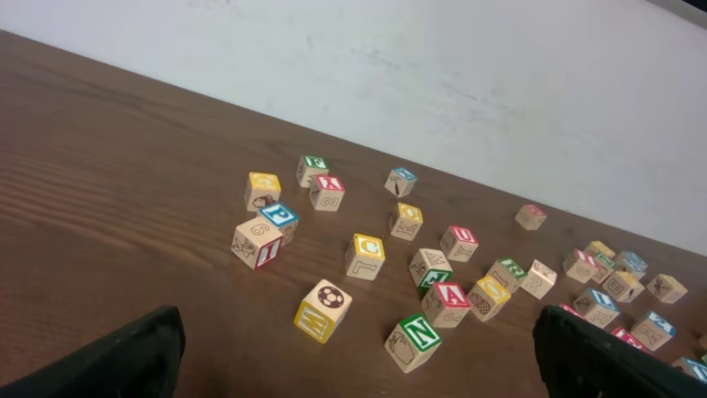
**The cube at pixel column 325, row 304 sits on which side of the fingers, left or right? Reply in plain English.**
Left, as far as I can tell.

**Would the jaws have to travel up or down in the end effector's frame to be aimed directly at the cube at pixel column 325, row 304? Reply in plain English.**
It's down in the gripper's frame.

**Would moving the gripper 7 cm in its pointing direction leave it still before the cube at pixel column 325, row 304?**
yes

